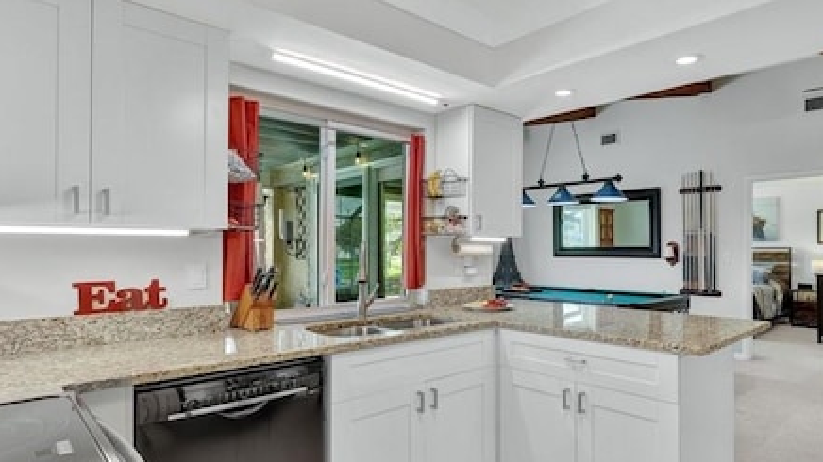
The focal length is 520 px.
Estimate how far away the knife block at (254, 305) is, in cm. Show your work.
Edge pixels: (250, 283), (250, 331)
True size ≈ 23.5 cm
Apparent size = 331 − 283 = 48 px
Depth = focal length × true size ÷ apparent size = 520 × 23.5 ÷ 48 = 254.6 cm
